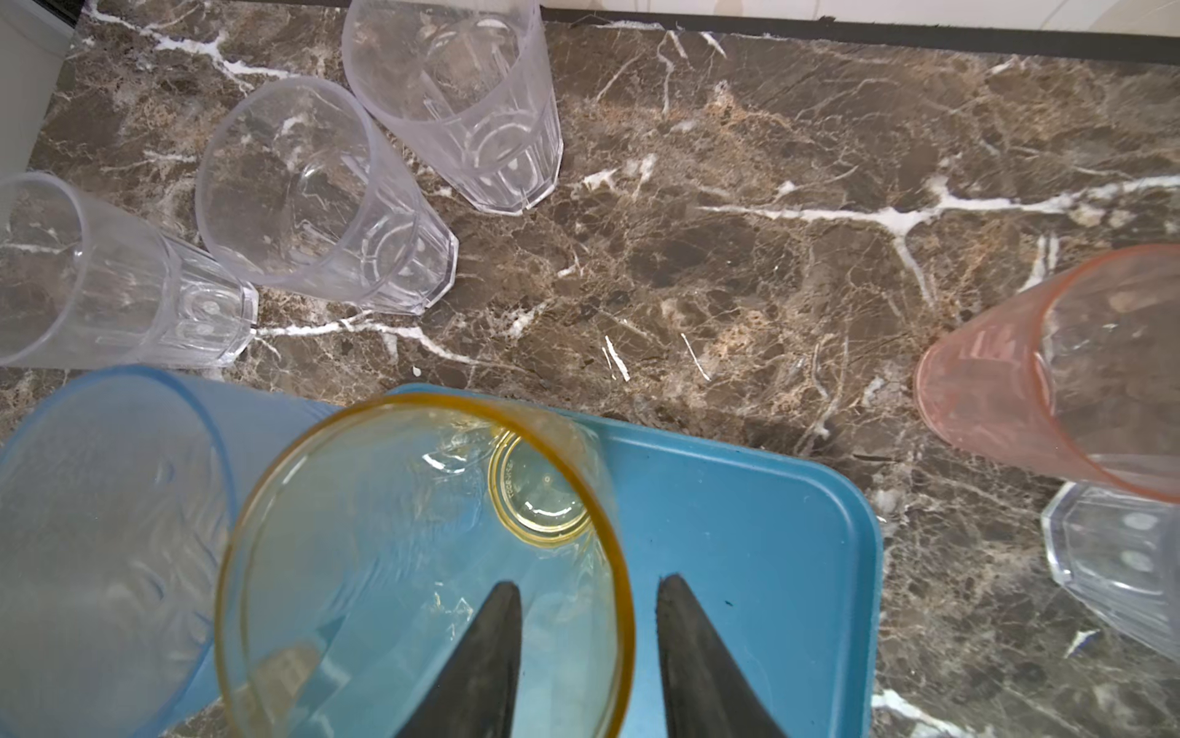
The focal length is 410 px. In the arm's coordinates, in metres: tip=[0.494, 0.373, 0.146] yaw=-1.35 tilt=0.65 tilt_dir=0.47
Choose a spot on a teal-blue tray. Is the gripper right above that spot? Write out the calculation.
Teal-blue tray: pixel (759, 524)
Where the gripper would land: (629, 511)
Offset right in the image ≈ 0.063 m
Offset up in the image ≈ -0.005 m
Image right, in the arm's axes = (cos(yaw), sin(yaw)) = (cos(-1.35), sin(-1.35)) = (0.219, -0.976)
Image up, in the arm's axes = (-sin(yaw), cos(yaw)) = (0.976, 0.219)
Move = offset right × image right + offset up × image up = 0.063 × (0.219, -0.976) + (-0.005) × (0.976, 0.219) = (0.009, -0.063) m
New position = tip + move = (0.494, 0.373) + (0.009, -0.063) = (0.503, 0.310) m
Distance to move = √(0.009² + (-0.063)²) = 0.064 m
Lined up (within 0.02 m)? 0.064 ≥ 0.02, so no
